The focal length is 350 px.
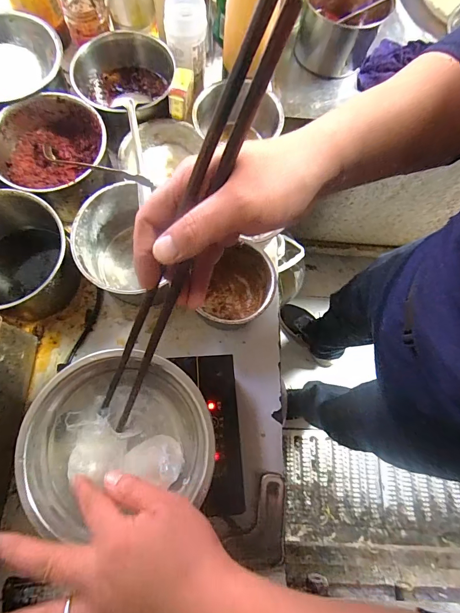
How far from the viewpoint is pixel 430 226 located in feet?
3.730

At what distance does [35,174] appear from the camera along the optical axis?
0.479m

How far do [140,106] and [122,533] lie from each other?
0.506 meters

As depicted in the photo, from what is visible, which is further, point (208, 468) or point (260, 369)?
point (260, 369)

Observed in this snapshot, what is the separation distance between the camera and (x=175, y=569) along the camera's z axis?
0.247 metres

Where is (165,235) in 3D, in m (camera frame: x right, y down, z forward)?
(-0.043, -0.047, 0.225)

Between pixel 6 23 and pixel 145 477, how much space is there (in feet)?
2.186

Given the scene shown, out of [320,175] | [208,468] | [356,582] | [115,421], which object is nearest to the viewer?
[320,175]

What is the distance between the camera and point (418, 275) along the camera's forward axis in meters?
0.404

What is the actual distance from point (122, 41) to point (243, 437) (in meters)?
0.614

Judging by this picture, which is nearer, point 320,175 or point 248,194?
point 248,194

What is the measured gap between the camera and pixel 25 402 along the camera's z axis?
0.461 meters

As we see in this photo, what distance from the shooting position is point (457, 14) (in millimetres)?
670

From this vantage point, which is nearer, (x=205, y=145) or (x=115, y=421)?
(x=205, y=145)

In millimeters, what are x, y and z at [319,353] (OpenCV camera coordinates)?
(288, 150, 1161)

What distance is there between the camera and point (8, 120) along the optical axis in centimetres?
46.5

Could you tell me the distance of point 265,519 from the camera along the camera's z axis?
1.437ft

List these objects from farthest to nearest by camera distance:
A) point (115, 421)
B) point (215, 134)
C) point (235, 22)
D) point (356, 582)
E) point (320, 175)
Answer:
point (356, 582)
point (235, 22)
point (115, 421)
point (320, 175)
point (215, 134)

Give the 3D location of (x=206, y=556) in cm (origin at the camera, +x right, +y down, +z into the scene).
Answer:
(-1.8, 18.0, 25.6)

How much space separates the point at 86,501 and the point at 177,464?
0.102 m

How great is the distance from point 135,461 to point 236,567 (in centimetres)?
15.9

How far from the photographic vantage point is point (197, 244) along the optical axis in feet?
0.718

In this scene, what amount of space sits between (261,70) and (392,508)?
4.634ft
